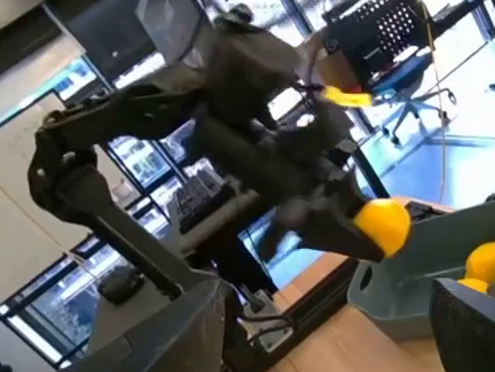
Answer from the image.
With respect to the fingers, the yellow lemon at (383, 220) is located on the right.
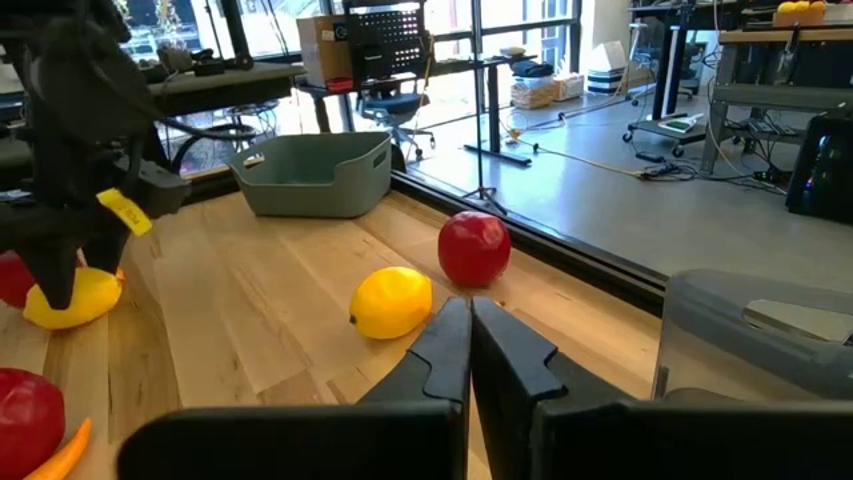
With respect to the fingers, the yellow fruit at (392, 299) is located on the left.
